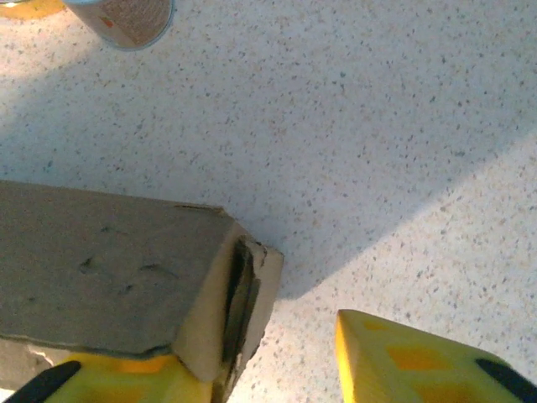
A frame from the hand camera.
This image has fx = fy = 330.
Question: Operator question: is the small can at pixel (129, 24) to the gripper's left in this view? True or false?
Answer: True.

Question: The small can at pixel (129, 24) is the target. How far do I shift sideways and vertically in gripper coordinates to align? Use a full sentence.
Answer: In gripper coordinates, pointing the fingers straight at the small can at pixel (129, 24) calls for a shift of 4.3in to the left and 3.4in up.

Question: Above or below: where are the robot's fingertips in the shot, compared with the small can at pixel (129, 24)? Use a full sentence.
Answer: The robot's fingertips appear below the small can at pixel (129, 24) in the shot.

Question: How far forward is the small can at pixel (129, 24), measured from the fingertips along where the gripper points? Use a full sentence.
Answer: The gripper's remaining advance to be level with the small can at pixel (129, 24) is 8.4in.

